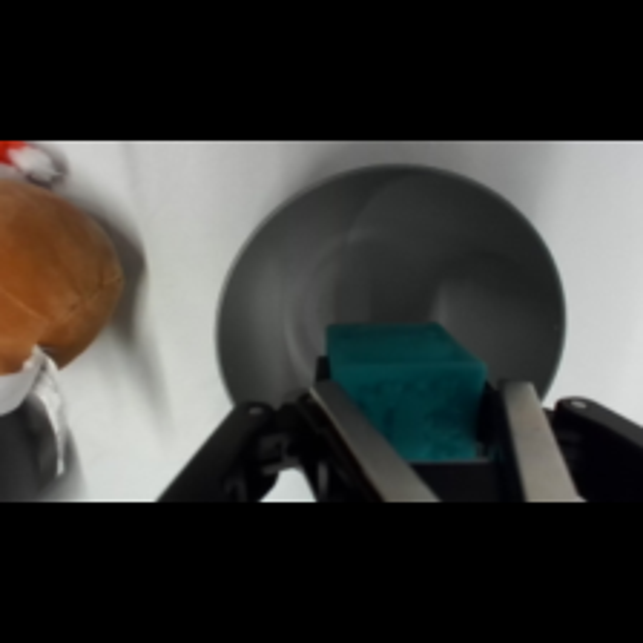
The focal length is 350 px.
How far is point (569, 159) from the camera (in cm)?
19.6
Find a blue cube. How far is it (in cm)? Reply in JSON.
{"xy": [409, 391], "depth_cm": 11.9}
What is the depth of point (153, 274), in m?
0.22
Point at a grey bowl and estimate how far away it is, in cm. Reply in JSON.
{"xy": [288, 288], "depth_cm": 21.5}
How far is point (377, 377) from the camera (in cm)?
11.8
